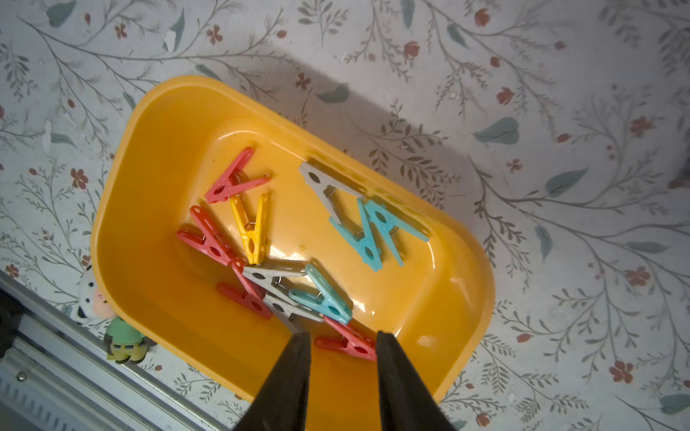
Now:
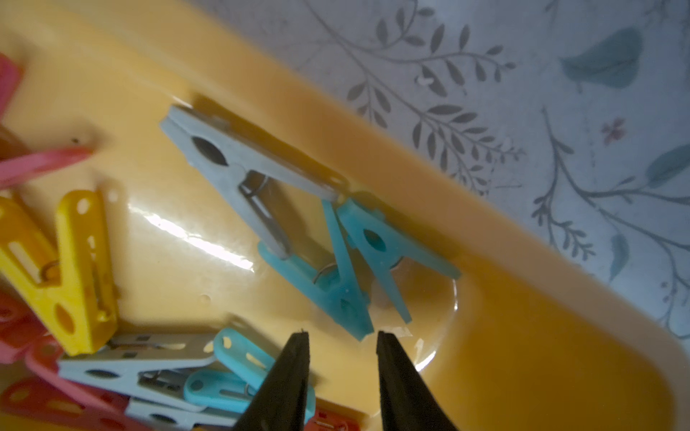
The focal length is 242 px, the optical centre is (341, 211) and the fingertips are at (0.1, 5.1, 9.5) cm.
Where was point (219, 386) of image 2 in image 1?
[304, 295]
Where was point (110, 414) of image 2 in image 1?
[256, 299]
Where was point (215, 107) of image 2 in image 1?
[315, 161]
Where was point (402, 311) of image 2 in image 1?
[397, 256]
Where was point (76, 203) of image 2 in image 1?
[264, 197]
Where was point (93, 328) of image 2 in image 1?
[259, 252]
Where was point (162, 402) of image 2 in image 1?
[279, 297]
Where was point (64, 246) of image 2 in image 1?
[258, 214]
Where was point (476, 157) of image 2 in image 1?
[434, 180]
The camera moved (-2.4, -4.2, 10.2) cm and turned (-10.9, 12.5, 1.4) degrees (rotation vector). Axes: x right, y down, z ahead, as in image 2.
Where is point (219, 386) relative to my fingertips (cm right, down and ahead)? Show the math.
Same point in image 1: (304, 295)
Lens distortion: small
Corrected for the turn = (304, 295) rotated by (10.9, -12.5, -1.4) degrees = (252, 251)
Shift in y = 251 − 386 = -135 px
Pixels from centre = 251 − 211 = 40 px
Depth = (focal length × move down − pixels from centre × move ahead) / shift = (242 × (-4.2) − 40 × 10.2) / (-135) = (-1016.4 − 408) / (-135) = -1424.4 / (-135) = 10.6 cm
Right of the camera ≈ -5.4 cm
Down from the camera ≈ 7.2 cm
From the fingertips = (right, down, depth) − fingertips = (-5.4, 7.2, 10.6) − (0.1, 5.1, 9.5) = (-5.5, 2.1, 1.1) cm
Would the fingertips close on that exact spot? no
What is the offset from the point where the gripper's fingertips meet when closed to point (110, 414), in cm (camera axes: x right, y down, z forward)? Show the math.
Same point in image 1: (256, 299)
Lens distortion: small
Corrected for the turn = (256, 299) rotated by (10.9, -12.5, -1.4) degrees = (199, 259)
Shift in y = 259 − 414 = -155 px
Pixels from centre = 259 − 211 = 48 px
Depth = (focal length × move down − pixels from centre × move ahead) / shift = (242 × (-4.2) − 48 × 10.2) / (-155) = (-1016.4 − 489.6) / (-155) = -1506 / (-155) = 9.7 cm
Right of the camera ≈ -9.4 cm
Down from the camera ≈ 7.7 cm
From the fingertips = (right, down, depth) − fingertips = (-9.4, 7.7, 9.7) − (0.1, 5.1, 9.5) = (-9.5, 2.6, 0.2) cm
Would the fingertips close on that exact spot? no
